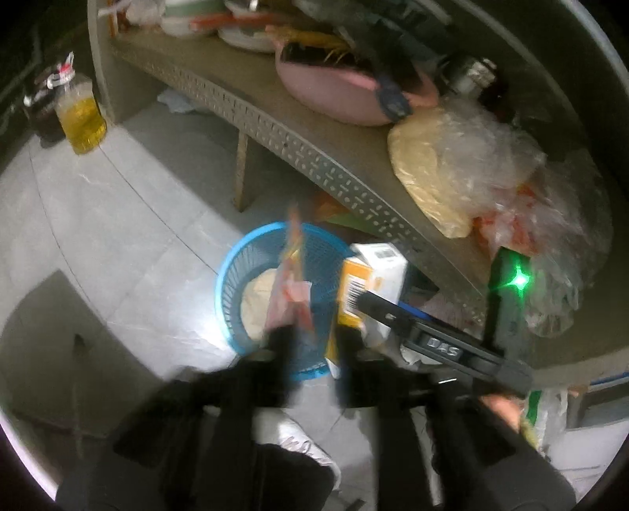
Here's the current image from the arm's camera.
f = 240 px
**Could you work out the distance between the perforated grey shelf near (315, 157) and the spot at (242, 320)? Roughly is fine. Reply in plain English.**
roughly 35 centimetres

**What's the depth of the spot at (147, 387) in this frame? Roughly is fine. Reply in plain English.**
38 centimetres, roughly.

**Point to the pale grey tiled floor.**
(130, 220)

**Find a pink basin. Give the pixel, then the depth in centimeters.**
(338, 94), 25 centimetres

